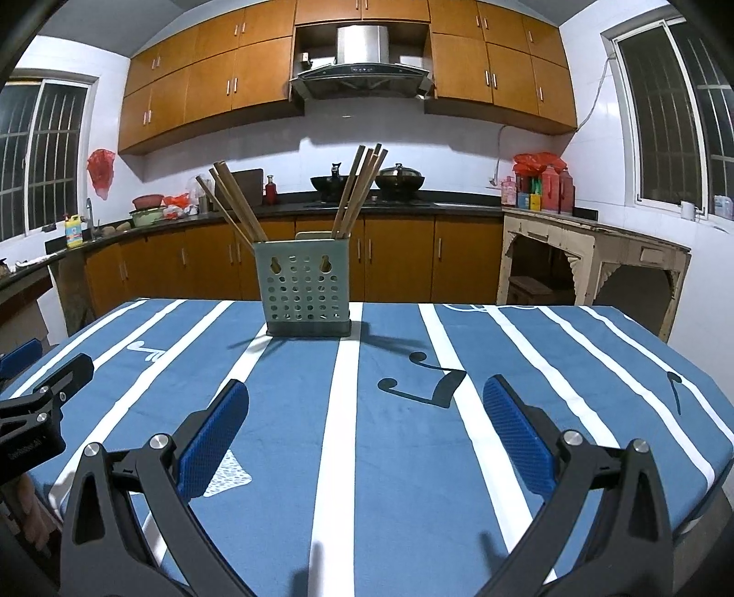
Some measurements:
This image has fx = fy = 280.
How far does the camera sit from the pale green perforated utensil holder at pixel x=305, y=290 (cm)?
Approx. 38.7 cm.
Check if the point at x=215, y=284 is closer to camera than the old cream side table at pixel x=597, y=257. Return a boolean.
False
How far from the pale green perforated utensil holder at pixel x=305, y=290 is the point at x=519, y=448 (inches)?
Approx. 13.6 in.
